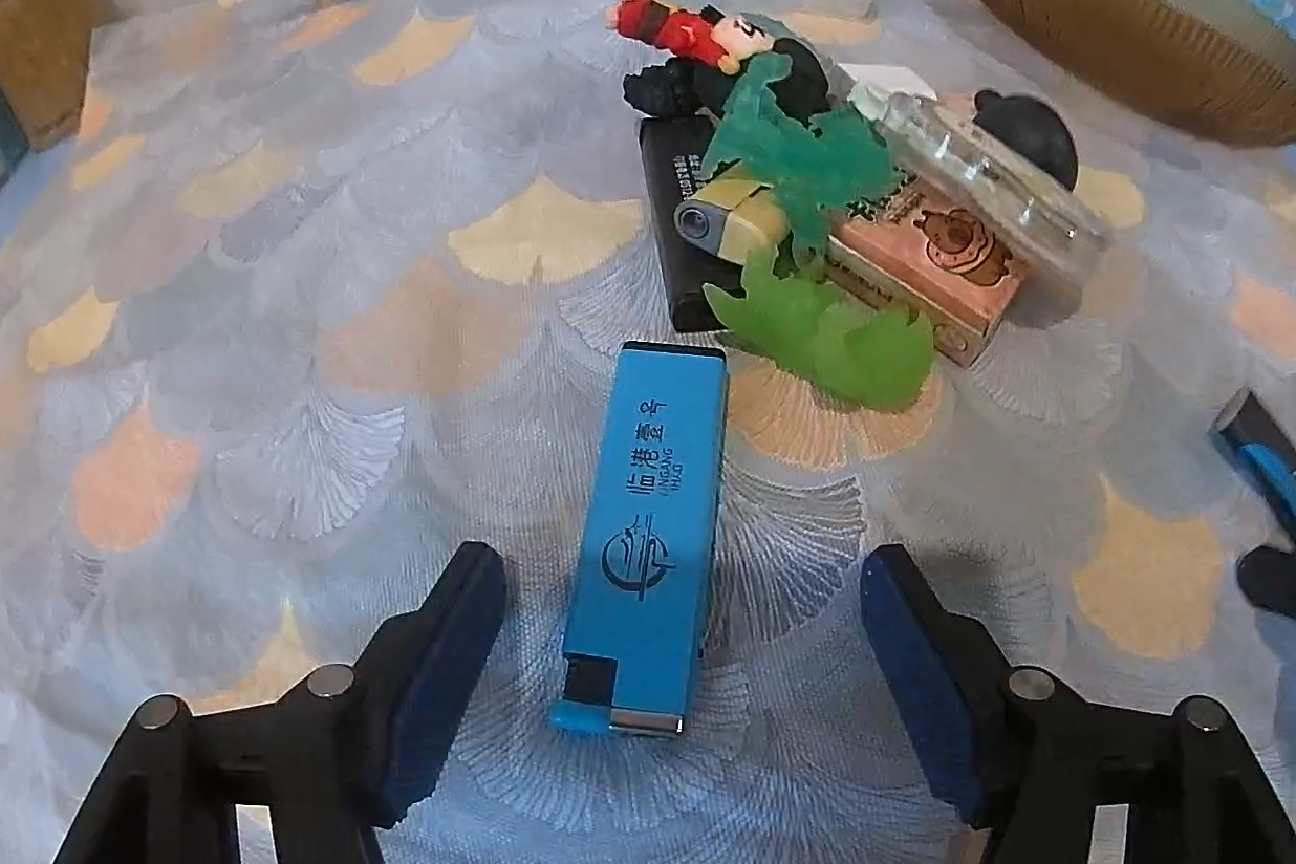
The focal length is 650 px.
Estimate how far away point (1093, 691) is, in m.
0.104
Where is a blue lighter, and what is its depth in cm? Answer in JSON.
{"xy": [646, 549], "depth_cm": 11.3}
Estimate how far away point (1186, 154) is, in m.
0.223
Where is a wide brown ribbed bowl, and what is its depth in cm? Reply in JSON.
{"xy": [1130, 15], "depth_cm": 16.7}
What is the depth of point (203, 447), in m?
0.135
